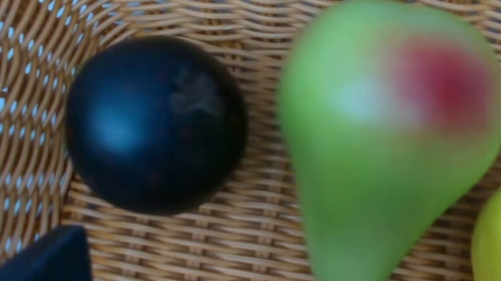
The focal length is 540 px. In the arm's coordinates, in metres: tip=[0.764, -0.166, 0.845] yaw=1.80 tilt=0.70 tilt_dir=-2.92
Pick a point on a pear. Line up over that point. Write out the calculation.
Pear: at (389, 142)
Going straight down, the gripper lands at: (291, 263)
Error right in the picture ≈ 0.028 m
Error up in the picture ≈ 0.032 m
Picture right, in the arm's axes = (cos(yaw), sin(yaw)) = (cos(1.80), sin(1.80)) = (-0.227, 0.974)
Picture up, in the arm's axes = (-sin(yaw), cos(yaw)) = (-0.974, -0.227)
Move = error right × picture right + error up × picture up = 0.028 × (-0.227, 0.974) + 0.032 × (-0.974, -0.227) = (-0.038, 0.020) m
Target = tip + move = (0.764, -0.166) + (-0.038, 0.020) = (0.726, -0.146) m
Length of the move = √((-0.038)² + 0.020²) = 0.043 m
Lined up already (within 0.02 m)? 0.043 ≥ 0.02, so no
